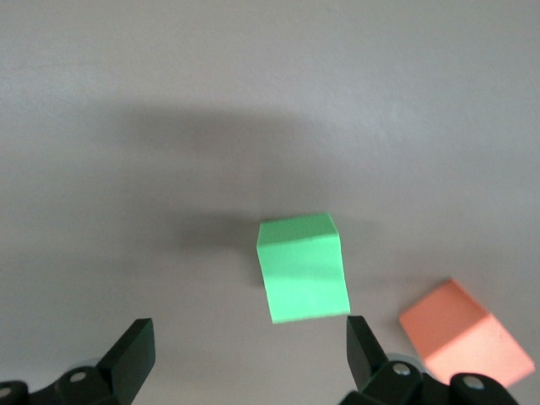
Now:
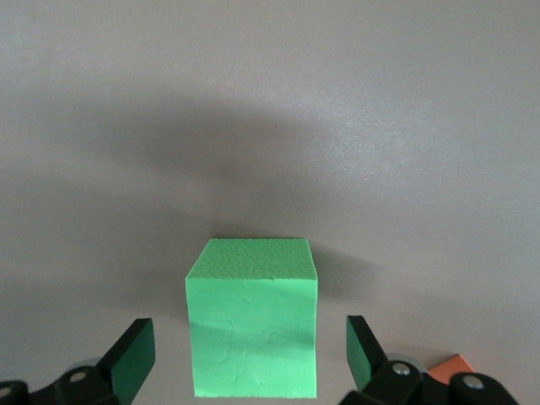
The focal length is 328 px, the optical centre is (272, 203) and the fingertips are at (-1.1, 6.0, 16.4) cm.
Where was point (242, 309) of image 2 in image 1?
[294, 261]
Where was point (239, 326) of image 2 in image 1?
[294, 271]
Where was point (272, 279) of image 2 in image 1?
[310, 240]
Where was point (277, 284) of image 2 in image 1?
[313, 243]
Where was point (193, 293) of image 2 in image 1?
[262, 255]
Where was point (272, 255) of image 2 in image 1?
[307, 226]
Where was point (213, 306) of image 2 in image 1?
[275, 261]
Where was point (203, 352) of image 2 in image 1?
[275, 291]
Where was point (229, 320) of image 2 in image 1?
[287, 269]
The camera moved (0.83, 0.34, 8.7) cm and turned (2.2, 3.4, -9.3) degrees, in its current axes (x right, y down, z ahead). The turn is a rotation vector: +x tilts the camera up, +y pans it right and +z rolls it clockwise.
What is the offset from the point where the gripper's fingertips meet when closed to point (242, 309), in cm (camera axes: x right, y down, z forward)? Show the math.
In image 1: (294, 261)
Lens distortion: small
With the camera's turn undone = (294, 261) rotated by (-2.2, -3.4, 9.3) degrees = (264, 275)
Shift in y = 275 - 309 = -34 px
Pixels from centre = 275 - 203 = 72 px
Depth = (focal length · move down - pixels from centre · move ahead) / shift = (328 · 0.34 - 72 · 8.7) / (-34) = (111.52 - 626.4) / (-34) = -514.88 / (-34) = 15.1 cm
Right of the camera = (x - centre x) · depth / focal length = (242 - 272) · 15.1 / 328 = -1.4 cm
Down from the camera = (y - centre y) · depth / focal length = (309 - 203) · 15.1 / 328 = 4.9 cm
From the fingertips = (right, down, depth) - fingertips = (-1.4, 4.9, 15.1) - (-1.1, 6.0, 16.4) = (-0.3, -1.1, -1.3) cm
Between the fingers? maybe
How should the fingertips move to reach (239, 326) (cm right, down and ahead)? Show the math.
In image 1: (294, 271)
Lens distortion: small
With the camera's turn undone = (294, 271) rotated by (-2.2, -3.4, 9.3) degrees = (262, 285)
Shift in y = 285 - 326 = -41 px
Pixels from centre = 285 - 203 = 82 px
Depth = (focal length · move down - pixels from centre · move ahead) / shift = (328 · 0.34 - 82 · 8.7) / (-41) = (111.52 - 713.4) / (-41) = -601.88 / (-41) = 14.7 cm
Right of the camera = (x - centre x) · depth / focal length = (239 - 272) · 14.7 / 328 = -1.5 cm
Down from the camera = (y - centre y) · depth / focal length = (326 - 203) · 14.7 / 328 = 5.5 cm
From the fingertips = (right, down, depth) - fingertips = (-1.5, 5.5, 14.7) - (-1.1, 6.0, 16.4) = (-0.4, -0.5, -1.7) cm
Between the fingers? yes
